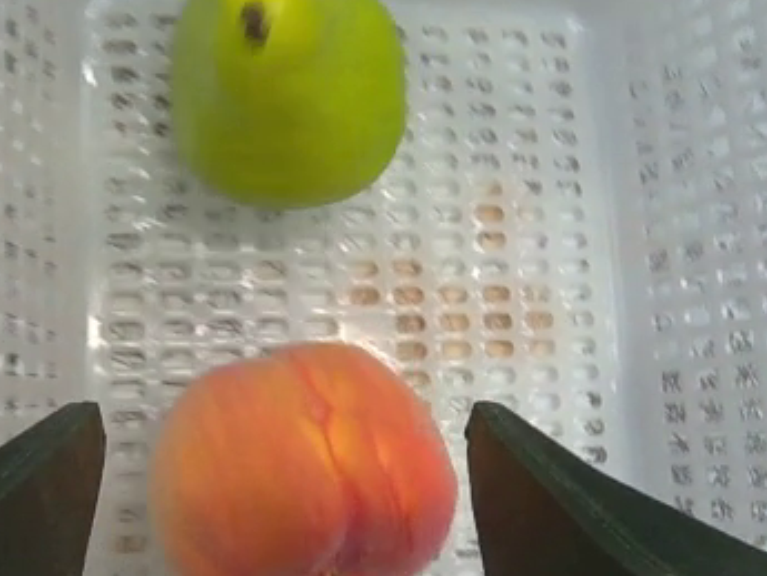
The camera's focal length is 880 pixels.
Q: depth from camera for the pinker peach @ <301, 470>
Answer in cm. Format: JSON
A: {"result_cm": 20.1}
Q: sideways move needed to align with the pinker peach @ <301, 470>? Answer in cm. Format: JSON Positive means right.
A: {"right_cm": 0.4}
